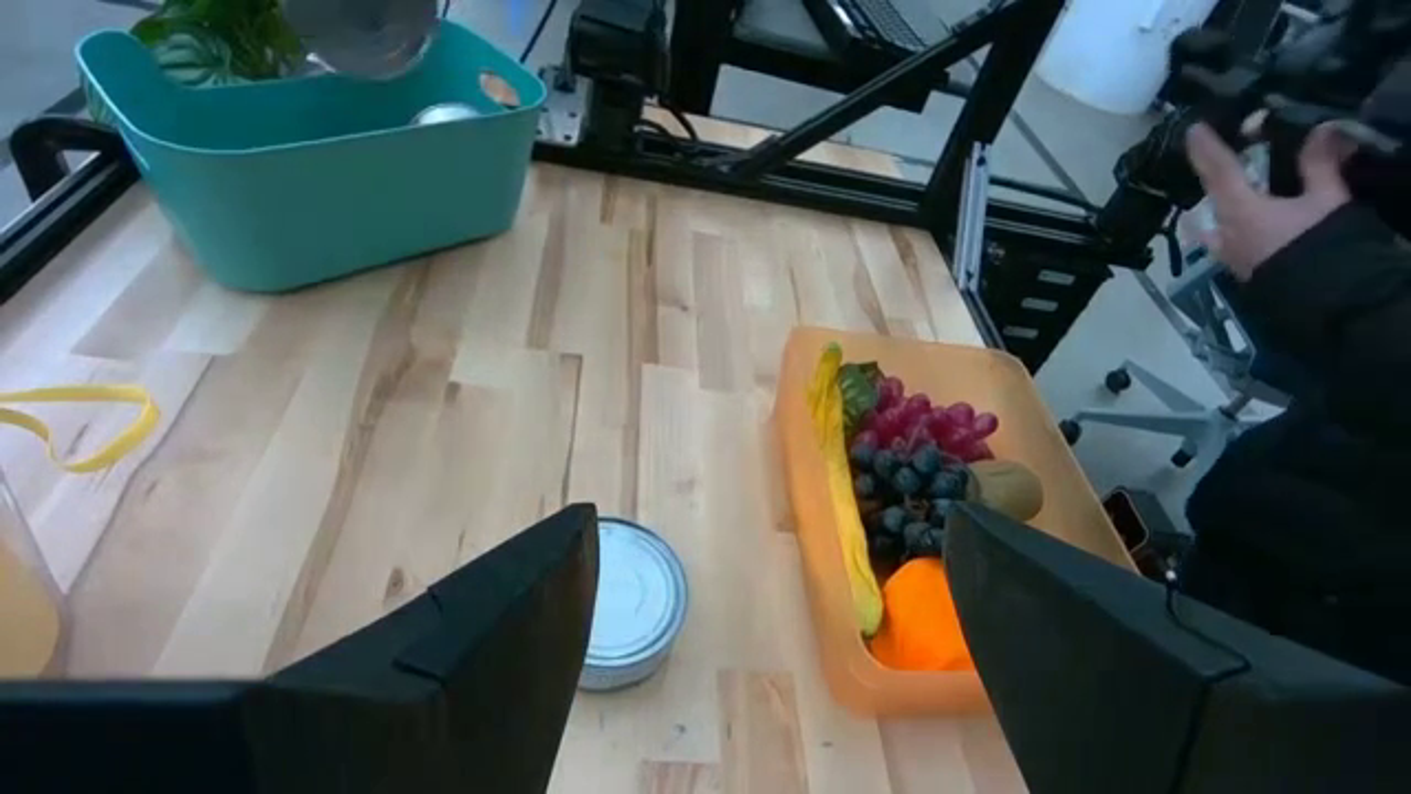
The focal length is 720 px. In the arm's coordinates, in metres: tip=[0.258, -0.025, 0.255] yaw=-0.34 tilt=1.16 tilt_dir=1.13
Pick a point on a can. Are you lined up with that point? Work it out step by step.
Can: at (640, 614)
Where the gripper would land if it went straight down: below the image
Error right in the image: about 0.005 m
Error up in the image: about 0.117 m
Image right, in the arm's axes = (cos(yaw), sin(yaw)) = (cos(-0.34), sin(-0.34)) = (0.943, -0.333)
Image up, in the arm's axes = (-sin(yaw), cos(yaw)) = (0.333, 0.943)
Move = error right * image right + error up * image up = 0.005 * (0.943, -0.333) + 0.117 * (0.333, 0.943) = (0.044, 0.109) m
New position = tip + move = (0.258, -0.025) + (0.044, 0.109) = (0.302, 0.084) m
Distance to move = sqrt(0.044^2 + 0.109^2) = 0.118 m
Lined up (within 0.02 m)? 0.118 >= 0.02, so no
